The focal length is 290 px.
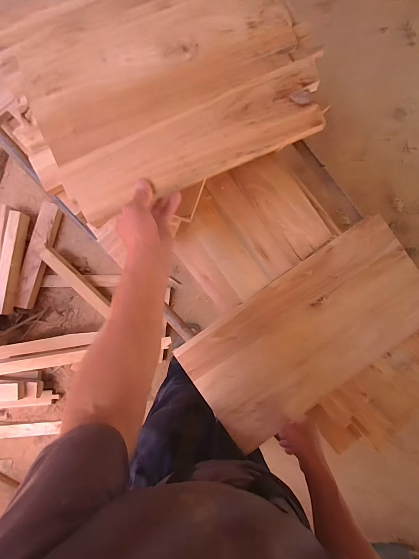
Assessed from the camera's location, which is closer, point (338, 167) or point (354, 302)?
point (354, 302)

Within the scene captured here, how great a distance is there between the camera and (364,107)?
1355mm

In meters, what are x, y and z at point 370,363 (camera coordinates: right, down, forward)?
(0.392, 0.206, 0.671)

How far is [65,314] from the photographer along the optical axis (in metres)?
1.286

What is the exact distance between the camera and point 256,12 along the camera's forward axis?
51.2 centimetres

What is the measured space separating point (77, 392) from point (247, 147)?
1.396 ft

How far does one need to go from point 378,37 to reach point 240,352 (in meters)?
1.510

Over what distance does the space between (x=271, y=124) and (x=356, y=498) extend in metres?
1.763

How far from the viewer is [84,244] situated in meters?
1.281

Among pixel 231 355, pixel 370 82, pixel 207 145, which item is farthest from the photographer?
pixel 370 82

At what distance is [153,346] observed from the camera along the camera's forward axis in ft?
1.294

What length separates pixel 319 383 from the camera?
656mm

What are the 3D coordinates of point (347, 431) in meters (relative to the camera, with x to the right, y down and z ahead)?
(0.346, 0.383, 0.681)

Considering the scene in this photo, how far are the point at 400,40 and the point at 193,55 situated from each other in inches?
53.97

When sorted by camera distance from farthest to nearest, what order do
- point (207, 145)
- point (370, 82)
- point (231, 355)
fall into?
point (370, 82) → point (231, 355) → point (207, 145)

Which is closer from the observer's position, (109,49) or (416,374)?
(109,49)

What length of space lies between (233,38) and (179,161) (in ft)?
0.718

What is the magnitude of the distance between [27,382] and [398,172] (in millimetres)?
1869

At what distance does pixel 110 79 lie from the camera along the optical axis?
0.505 metres

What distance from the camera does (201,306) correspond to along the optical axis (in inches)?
53.29

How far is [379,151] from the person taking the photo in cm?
137.8

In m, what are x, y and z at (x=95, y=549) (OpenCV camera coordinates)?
(-0.075, 0.179, 0.182)

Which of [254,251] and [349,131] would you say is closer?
[254,251]
